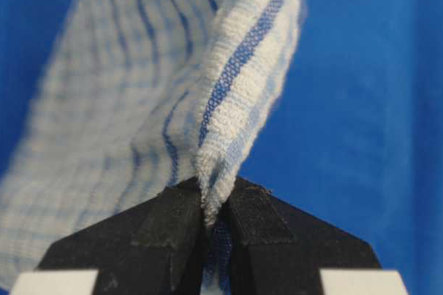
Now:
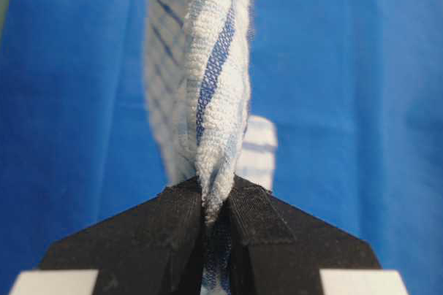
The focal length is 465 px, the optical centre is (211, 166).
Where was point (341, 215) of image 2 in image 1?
[387, 101]
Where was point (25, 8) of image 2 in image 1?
out of view
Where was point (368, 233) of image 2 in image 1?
[428, 129]
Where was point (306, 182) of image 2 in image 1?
[332, 51]
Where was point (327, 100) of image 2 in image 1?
out of view
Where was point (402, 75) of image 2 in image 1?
out of view
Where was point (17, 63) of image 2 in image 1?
out of view
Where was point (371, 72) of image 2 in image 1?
out of view
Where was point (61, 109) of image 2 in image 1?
out of view
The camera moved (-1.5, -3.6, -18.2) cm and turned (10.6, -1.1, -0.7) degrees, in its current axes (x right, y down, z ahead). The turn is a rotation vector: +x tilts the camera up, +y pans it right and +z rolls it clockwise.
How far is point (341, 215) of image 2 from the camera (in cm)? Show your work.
Same point in image 1: (387, 101)
Lens distortion: small
With the camera's turn undone = (387, 101) rotated by (-10.6, 1.1, 0.7) degrees = (396, 190)
Shift in x = 396 - 341 = 55 px
Pixels from centre = 396 - 211 = 185 px
Depth = (focal length * move right - pixels from centre * move ahead) / shift = (465 * (-1.5) - 185 * (-18.2)) / 55 = (-697.5 - (-3367)) / 55 = 2669.5 / 55 = 48.5 cm
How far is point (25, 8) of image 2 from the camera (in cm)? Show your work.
Same point in image 1: out of view, so can't triangulate
Depth by eye: about 59.4 cm
